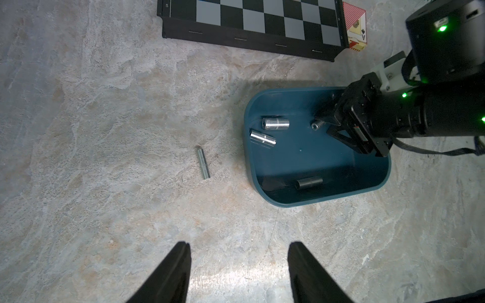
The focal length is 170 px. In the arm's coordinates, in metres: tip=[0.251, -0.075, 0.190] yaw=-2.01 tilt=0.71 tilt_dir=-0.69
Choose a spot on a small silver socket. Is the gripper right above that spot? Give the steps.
Small silver socket: pixel (316, 125)
Going straight down, the gripper lands at: (216, 213)
Error right in the picture ~ 0.185 m
Error up in the picture ~ 0.147 m
Picture right, in the arm's axes = (cos(yaw), sin(yaw)) = (cos(-2.01), sin(-2.01)) = (-0.425, -0.905)
Picture up, in the arm's axes = (-sin(yaw), cos(yaw)) = (0.905, -0.425)
Move = error right * picture right + error up * picture up = 0.185 * (-0.425, -0.905) + 0.147 * (0.905, -0.425) = (0.054, -0.230) m
Target = tip + move = (0.251, -0.075) + (0.054, -0.230) = (0.305, -0.305) m
Distance to move = sqrt(0.054**2 + (-0.230)**2) = 0.236 m
Lined up (within 0.02 m)? 0.236 >= 0.02, so no
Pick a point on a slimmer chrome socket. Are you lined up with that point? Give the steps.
Slimmer chrome socket: pixel (262, 138)
Going straight down, the gripper lands at: (216, 213)
Error right in the picture ~ 0.077 m
Error up in the picture ~ 0.117 m
Picture right, in the arm's axes = (cos(yaw), sin(yaw)) = (cos(-2.01), sin(-2.01)) = (-0.425, -0.905)
Picture up, in the arm's axes = (-sin(yaw), cos(yaw)) = (0.905, -0.425)
Move = error right * picture right + error up * picture up = 0.077 * (-0.425, -0.905) + 0.117 * (0.905, -0.425) = (0.073, -0.119) m
Target = tip + move = (0.251, -0.075) + (0.073, -0.119) = (0.324, -0.194) m
Distance to move = sqrt(0.073**2 + (-0.119)**2) = 0.140 m
Lined up (within 0.02 m)? 0.140 >= 0.02, so no
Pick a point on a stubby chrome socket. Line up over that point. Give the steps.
Stubby chrome socket: pixel (275, 123)
Going straight down, the gripper lands at: (216, 213)
Error right in the picture ~ 0.099 m
Error up in the picture ~ 0.143 m
Picture right, in the arm's axes = (cos(yaw), sin(yaw)) = (cos(-2.01), sin(-2.01)) = (-0.425, -0.905)
Picture up, in the arm's axes = (-sin(yaw), cos(yaw)) = (0.905, -0.425)
Move = error right * picture right + error up * picture up = 0.099 * (-0.425, -0.905) + 0.143 * (0.905, -0.425) = (0.087, -0.150) m
Target = tip + move = (0.251, -0.075) + (0.087, -0.150) = (0.338, -0.225) m
Distance to move = sqrt(0.087**2 + (-0.150)**2) = 0.173 m
Lined up already (within 0.02 m)? 0.173 >= 0.02, so no
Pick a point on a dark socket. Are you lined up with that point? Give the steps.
Dark socket: pixel (309, 183)
Going straight down, the gripper lands at: (216, 213)
Error right in the picture ~ 0.159 m
Error up in the picture ~ 0.045 m
Picture right, in the arm's axes = (cos(yaw), sin(yaw)) = (cos(-2.01), sin(-2.01)) = (-0.425, -0.905)
Picture up, in the arm's axes = (-sin(yaw), cos(yaw)) = (0.905, -0.425)
Move = error right * picture right + error up * picture up = 0.159 * (-0.425, -0.905) + 0.045 * (0.905, -0.425) = (-0.027, -0.163) m
Target = tip + move = (0.251, -0.075) + (-0.027, -0.163) = (0.224, -0.238) m
Distance to move = sqrt((-0.027)**2 + (-0.163)**2) = 0.165 m
Lined up (within 0.02 m)? 0.165 >= 0.02, so no
